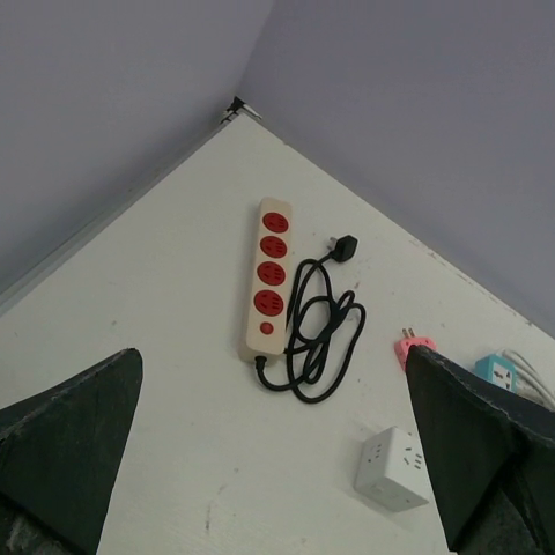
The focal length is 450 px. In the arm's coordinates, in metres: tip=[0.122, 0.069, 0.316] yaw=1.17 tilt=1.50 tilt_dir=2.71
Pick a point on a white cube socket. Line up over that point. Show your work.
White cube socket: pixel (391, 474)
Spot straight below the gripper: (117, 515)
Gap right in the picture ≈ 0.242 m
Gap up in the picture ≈ 0.046 m
Picture right, in the arm's axes = (cos(yaw), sin(yaw)) = (cos(1.17), sin(1.17)) = (0.390, 0.921)
Picture up, in the arm's axes = (-sin(yaw), cos(yaw)) = (-0.921, 0.390)
Move = gap right × picture right + gap up × picture up = 0.242 × (0.390, 0.921) + 0.046 × (-0.921, 0.390) = (0.052, 0.241) m
New position = tip + move = (0.122, 0.069) + (0.052, 0.241) = (0.174, 0.310) m
Distance to move = √(0.052² + 0.241²) = 0.247 m
Lined up before moving (within 0.02 m)? 0.247 ≥ 0.02, so no
